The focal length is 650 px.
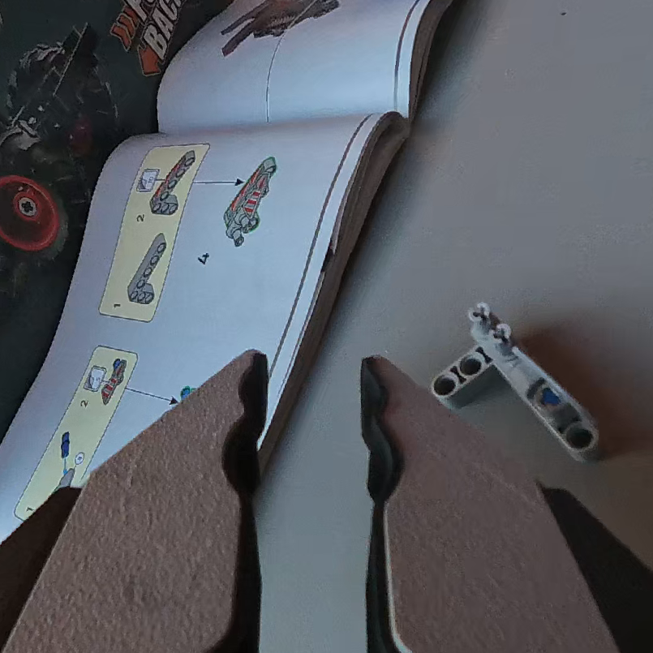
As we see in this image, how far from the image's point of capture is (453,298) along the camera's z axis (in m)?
0.189

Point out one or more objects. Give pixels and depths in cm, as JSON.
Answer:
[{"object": "open instruction booklet", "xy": [255, 251], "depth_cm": 22.0}]

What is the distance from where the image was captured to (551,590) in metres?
0.075

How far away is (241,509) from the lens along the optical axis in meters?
0.087

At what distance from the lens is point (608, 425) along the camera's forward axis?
149 mm

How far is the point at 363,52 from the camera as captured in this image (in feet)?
0.789

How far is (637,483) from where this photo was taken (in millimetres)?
139

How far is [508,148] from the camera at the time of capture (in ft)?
0.681
